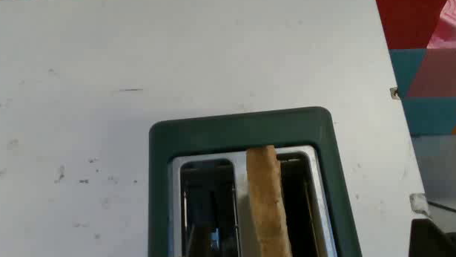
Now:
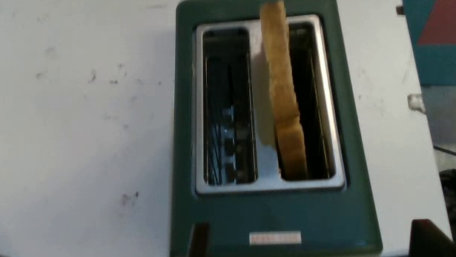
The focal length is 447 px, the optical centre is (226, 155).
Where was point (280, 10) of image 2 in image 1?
[271, 165]
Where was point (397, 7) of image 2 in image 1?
[392, 90]
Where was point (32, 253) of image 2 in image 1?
out of view
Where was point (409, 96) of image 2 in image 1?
[411, 196]
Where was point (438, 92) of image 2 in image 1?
[429, 142]
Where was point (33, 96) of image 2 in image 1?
out of view
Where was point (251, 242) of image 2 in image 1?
out of view
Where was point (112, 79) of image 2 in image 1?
[82, 178]
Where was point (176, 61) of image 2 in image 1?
[149, 202]
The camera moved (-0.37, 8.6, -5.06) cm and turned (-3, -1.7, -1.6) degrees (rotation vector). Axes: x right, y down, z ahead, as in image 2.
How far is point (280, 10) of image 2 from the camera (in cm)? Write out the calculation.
In image 1: (271, 165)
Lens distortion: small
Without the rotation = (271, 165) rotated by (3, 1.7, 1.6) degrees = (284, 143)
Disparity in y = 143 - 10 = 133 px
Pixels from centre = 143 - 155 = -12 px
Depth = (focal length * move down - pixels from centre * move ahead) / disparity = (447 * 8.6 - (-12) * (-5.06)) / 133 = (3844.2 - 60.72) / 133 = 3783.48 / 133 = 28.4 cm
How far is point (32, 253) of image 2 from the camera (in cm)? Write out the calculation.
In image 1: out of view, so can't triangulate
Depth ≈ 44.7 cm
